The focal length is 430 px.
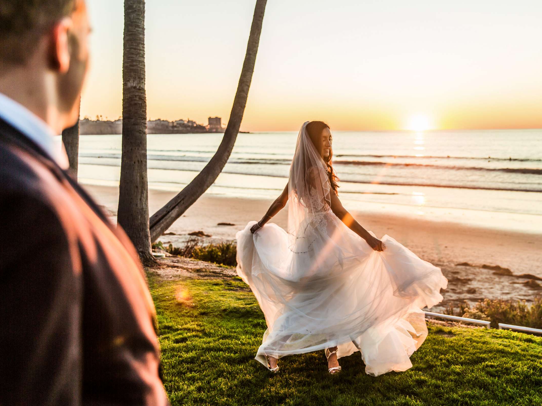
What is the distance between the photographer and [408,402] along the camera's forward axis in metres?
4.07

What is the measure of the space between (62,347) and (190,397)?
394cm

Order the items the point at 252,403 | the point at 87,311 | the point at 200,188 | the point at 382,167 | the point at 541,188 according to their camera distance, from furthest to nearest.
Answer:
1. the point at 382,167
2. the point at 541,188
3. the point at 200,188
4. the point at 252,403
5. the point at 87,311

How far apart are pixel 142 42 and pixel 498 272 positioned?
8847 millimetres

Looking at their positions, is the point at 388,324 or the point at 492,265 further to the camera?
the point at 492,265

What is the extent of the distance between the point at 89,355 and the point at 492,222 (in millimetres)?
17344

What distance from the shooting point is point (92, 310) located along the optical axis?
0.70 meters

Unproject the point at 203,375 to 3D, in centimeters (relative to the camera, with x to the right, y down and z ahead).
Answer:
(-71, 184, 459)

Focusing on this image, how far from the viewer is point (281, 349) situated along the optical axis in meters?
4.58

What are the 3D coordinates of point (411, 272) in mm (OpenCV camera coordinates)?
(1441, 713, 4395)

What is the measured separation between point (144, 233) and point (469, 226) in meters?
11.7

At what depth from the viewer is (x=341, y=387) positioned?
4.36 m

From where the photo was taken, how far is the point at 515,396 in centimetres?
412

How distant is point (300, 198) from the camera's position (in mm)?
4981

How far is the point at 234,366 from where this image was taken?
477 centimetres

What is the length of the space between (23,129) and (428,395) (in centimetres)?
446

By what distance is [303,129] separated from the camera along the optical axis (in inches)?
196

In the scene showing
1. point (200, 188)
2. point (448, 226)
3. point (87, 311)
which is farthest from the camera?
point (448, 226)

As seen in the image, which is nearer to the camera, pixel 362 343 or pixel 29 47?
pixel 29 47

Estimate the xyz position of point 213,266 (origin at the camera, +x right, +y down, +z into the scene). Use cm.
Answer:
(-120, 133, 904)

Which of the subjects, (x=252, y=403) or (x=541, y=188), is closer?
(x=252, y=403)

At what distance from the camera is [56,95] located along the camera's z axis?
31.2 inches

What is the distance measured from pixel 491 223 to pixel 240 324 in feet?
42.1
